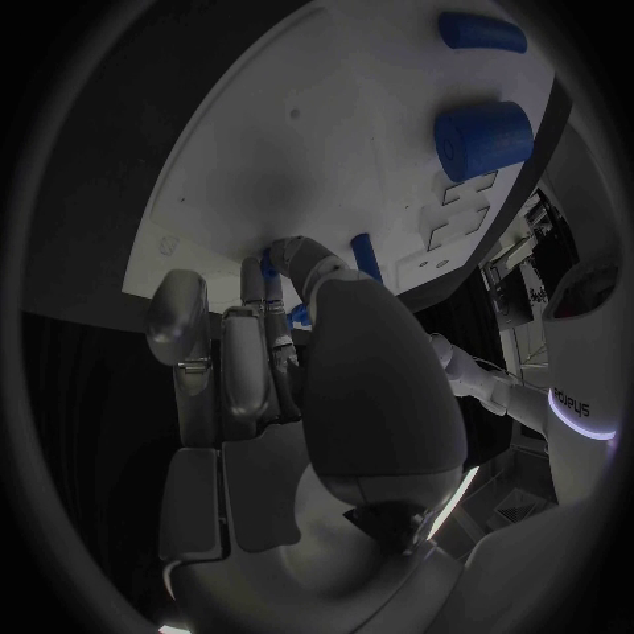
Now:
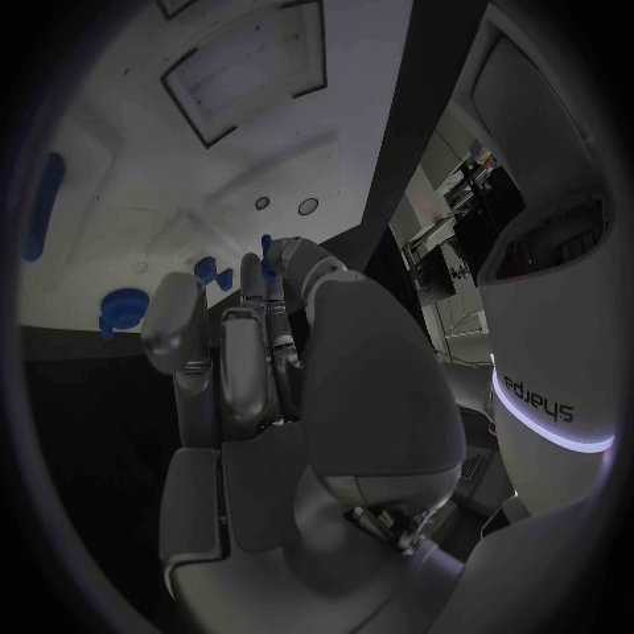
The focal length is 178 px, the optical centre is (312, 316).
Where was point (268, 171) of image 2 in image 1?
[433, 250]
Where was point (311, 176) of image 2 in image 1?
[449, 250]
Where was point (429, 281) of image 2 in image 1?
[508, 305]
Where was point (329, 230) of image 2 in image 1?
[443, 271]
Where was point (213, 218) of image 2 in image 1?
[395, 268]
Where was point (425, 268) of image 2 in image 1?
[505, 290]
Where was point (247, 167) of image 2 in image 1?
[424, 246]
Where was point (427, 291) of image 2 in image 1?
[505, 314]
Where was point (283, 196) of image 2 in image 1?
[432, 259]
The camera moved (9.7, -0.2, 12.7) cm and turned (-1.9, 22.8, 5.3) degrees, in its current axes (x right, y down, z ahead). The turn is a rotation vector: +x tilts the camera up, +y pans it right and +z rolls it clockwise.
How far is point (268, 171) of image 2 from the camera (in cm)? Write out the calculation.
In image 1: (433, 250)
Lens distortion: too large to triangulate
Depth by eye ≈ 11.2 cm
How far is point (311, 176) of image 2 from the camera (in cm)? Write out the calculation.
In image 1: (449, 250)
Lens distortion: too large to triangulate
Depth by eye ≈ 13.4 cm
